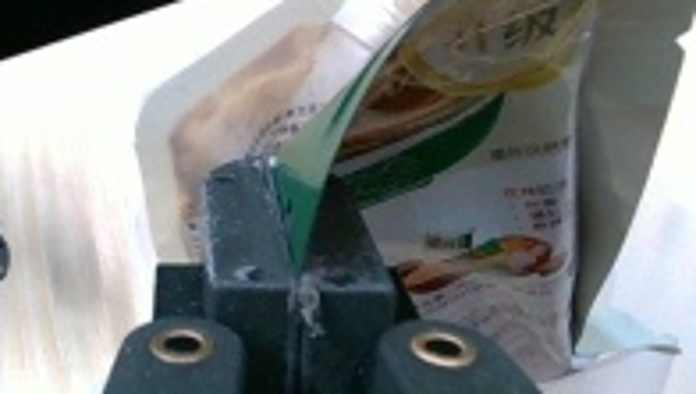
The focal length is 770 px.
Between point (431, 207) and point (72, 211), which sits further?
point (72, 211)

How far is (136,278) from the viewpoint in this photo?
329mm

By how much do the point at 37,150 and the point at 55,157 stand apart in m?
0.01

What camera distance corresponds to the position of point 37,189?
0.37 meters

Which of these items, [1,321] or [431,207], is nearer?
[431,207]

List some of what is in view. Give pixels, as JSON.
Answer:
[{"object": "pouch", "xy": [488, 118]}]

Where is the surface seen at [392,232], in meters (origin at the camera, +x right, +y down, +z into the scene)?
(0.008, 0.007, 0.159)

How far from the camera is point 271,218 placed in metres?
0.09

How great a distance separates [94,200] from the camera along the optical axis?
1.204ft

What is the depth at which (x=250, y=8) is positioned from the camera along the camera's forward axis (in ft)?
1.57

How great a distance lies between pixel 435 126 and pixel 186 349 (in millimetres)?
73

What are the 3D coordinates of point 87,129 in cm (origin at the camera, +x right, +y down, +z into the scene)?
(-14.3, -3.7, 40.7)

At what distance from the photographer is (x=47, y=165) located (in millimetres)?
389

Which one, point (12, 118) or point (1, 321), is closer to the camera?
point (1, 321)

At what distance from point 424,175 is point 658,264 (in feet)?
0.37

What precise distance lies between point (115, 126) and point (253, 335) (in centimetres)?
35.4

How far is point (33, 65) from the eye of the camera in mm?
457

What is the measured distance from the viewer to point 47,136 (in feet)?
1.33
